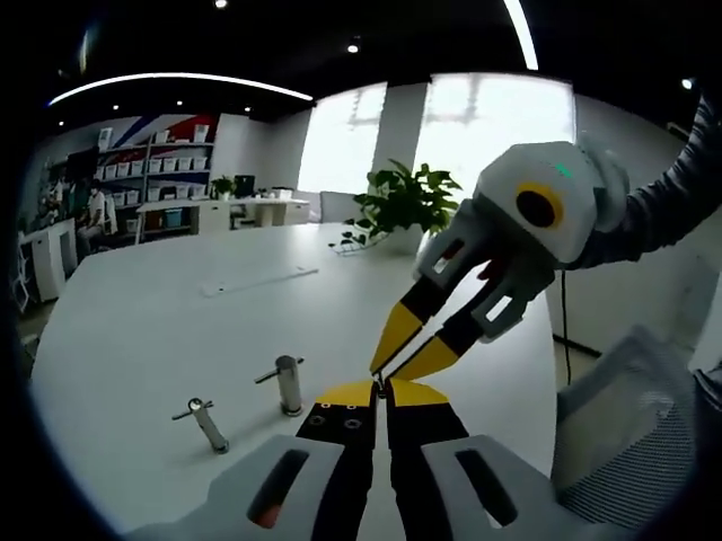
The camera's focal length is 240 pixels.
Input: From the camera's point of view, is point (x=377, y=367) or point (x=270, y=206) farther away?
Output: Given point (x=270, y=206) and point (x=377, y=367), the farther one from the lens is point (x=270, y=206).
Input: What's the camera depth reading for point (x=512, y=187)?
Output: Point (x=512, y=187) lies at roughly 0.10 m from the camera.
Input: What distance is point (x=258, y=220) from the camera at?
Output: In camera coordinates, point (x=258, y=220) has a depth of 3.37 m.
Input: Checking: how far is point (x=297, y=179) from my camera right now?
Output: In this image, the depth of point (x=297, y=179) is roughly 4.26 m.
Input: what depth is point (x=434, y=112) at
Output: From the lens, point (x=434, y=112) is about 2.40 m away.
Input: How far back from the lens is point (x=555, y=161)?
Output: The range from the camera to point (x=555, y=161) is 0.08 m.
